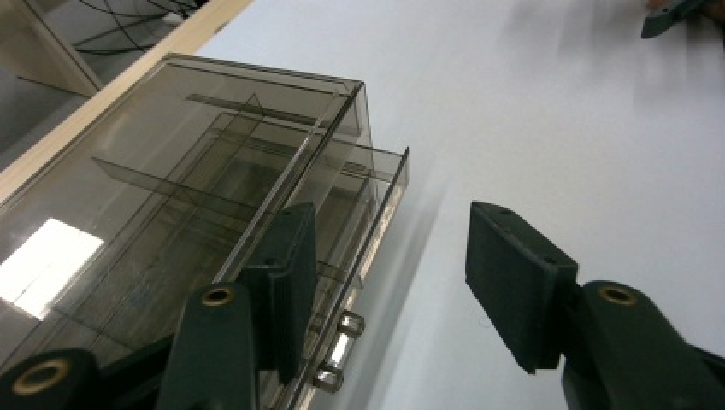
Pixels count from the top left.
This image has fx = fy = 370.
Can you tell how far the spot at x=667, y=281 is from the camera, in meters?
0.216 meters
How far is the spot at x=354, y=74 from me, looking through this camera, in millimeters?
367 millimeters
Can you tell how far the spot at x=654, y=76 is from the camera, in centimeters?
31.9 centimeters
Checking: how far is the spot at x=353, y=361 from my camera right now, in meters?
0.213 meters
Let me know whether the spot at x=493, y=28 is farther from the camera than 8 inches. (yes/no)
yes
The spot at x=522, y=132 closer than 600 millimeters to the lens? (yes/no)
yes
